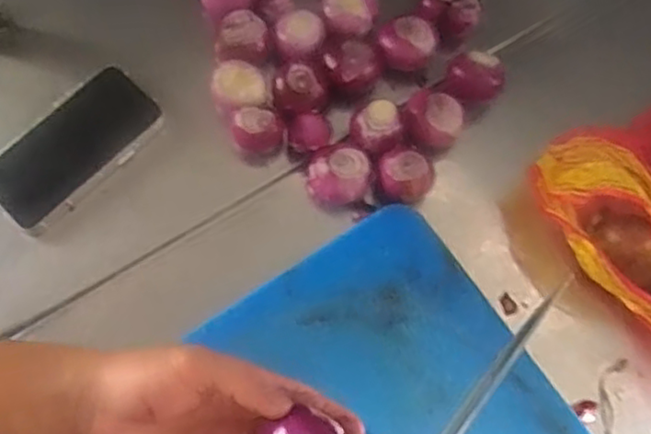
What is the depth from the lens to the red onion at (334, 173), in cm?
57.8
